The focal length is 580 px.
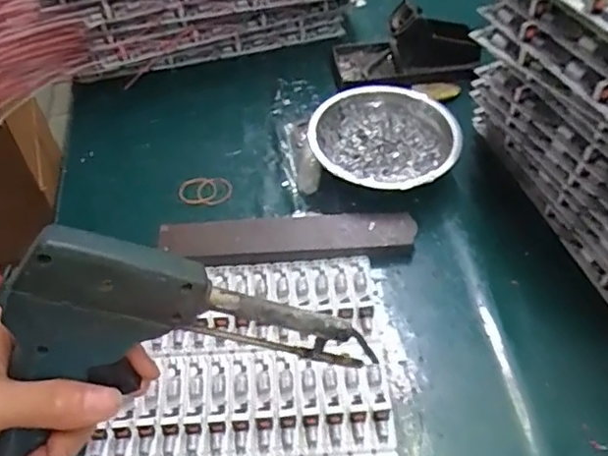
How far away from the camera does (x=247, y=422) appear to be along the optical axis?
0.37 metres

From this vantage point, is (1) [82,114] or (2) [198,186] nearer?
(2) [198,186]

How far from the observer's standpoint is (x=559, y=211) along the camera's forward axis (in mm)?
452

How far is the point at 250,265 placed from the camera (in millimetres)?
453

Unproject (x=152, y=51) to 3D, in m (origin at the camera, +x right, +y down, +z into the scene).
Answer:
(-0.158, -0.184, 0.601)

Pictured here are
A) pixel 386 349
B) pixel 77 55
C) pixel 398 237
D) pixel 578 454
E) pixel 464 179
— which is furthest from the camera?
pixel 77 55

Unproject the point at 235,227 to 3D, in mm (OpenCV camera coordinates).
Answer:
(-56, 0, 469)

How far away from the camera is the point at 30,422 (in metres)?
0.26

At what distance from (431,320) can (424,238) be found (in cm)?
7.3

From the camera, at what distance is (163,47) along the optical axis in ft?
1.97

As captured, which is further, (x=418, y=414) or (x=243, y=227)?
(x=243, y=227)

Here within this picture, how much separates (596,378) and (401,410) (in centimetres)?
13.4

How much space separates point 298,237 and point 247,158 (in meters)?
0.12

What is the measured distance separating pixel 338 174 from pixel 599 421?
0.830ft

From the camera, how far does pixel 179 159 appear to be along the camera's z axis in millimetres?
553

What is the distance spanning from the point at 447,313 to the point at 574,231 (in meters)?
0.12

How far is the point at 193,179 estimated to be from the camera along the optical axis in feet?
1.72

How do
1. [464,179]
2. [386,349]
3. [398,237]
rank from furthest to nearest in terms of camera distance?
1. [464,179]
2. [398,237]
3. [386,349]

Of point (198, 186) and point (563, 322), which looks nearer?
point (563, 322)

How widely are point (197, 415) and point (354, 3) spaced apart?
18.28 inches

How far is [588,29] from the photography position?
0.37m

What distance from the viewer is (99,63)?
60.1 cm

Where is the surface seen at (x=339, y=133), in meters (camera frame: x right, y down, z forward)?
(0.033, -0.087, 0.532)
